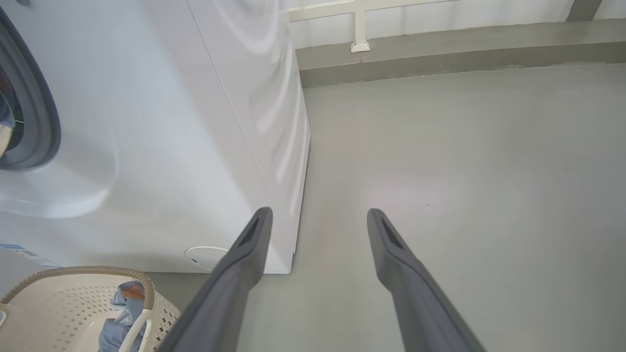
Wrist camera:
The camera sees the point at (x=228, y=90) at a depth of 23 cm.
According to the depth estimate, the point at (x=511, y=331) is 31 cm from the camera.
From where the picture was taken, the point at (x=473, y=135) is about 58 cm away.
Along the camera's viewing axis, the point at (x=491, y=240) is 40 cm out.
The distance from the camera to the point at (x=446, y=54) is 77 cm.
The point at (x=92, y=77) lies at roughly 17 cm from the camera.
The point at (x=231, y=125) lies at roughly 23 cm from the camera.
